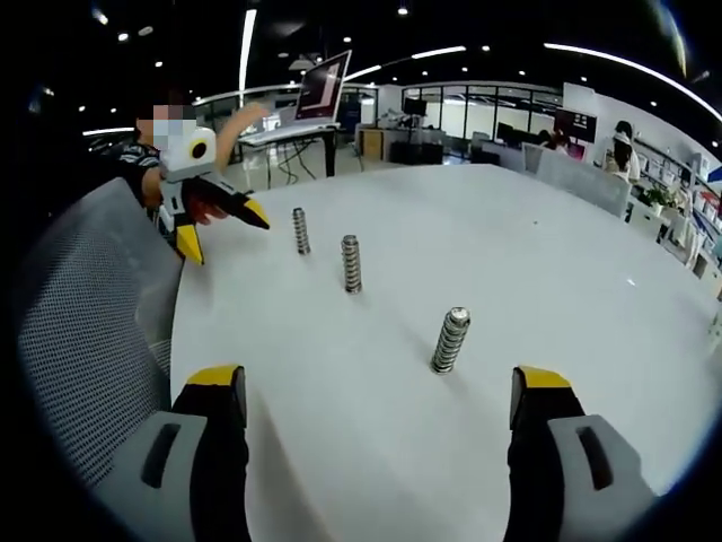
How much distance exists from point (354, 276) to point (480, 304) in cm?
12.6

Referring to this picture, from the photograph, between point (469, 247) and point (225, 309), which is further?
point (469, 247)

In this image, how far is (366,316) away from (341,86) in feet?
2.14

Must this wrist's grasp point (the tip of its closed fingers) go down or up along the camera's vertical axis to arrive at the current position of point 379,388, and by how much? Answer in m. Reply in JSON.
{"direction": "down", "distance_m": 0.021}

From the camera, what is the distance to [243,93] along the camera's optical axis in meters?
3.91

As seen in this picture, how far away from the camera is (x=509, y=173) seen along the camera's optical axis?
0.84 m

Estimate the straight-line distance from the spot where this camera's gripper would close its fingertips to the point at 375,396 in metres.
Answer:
0.03

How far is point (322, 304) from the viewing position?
22.1cm

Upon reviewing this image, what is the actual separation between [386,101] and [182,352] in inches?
241.93

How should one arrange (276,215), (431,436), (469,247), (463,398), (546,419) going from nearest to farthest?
(546,419), (431,436), (463,398), (469,247), (276,215)

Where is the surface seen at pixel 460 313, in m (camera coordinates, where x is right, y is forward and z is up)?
(0.054, 0.132, -0.027)

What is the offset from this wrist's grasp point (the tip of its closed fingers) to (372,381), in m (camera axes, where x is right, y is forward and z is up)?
(-0.002, 0.028, -0.017)

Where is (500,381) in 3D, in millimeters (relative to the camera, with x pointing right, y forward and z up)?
(96, 144, -84)

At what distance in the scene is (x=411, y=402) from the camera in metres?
0.14

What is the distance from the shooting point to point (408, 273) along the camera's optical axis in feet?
0.85

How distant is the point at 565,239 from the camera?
34.3cm

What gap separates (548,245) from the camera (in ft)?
1.05

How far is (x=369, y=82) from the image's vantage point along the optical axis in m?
4.55

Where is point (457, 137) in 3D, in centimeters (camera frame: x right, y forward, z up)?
(187.9, 435.9, 281.2)

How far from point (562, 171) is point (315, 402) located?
4.085 ft

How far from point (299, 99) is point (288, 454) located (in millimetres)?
1020

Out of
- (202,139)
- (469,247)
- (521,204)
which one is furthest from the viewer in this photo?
(521,204)

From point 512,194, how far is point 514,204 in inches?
3.99

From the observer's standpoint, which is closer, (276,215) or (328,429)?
(328,429)

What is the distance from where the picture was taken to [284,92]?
13.937 feet

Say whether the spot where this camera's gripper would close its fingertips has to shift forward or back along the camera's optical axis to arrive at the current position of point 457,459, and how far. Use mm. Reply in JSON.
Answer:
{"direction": "back", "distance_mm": 25}

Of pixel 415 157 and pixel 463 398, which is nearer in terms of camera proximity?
pixel 463 398
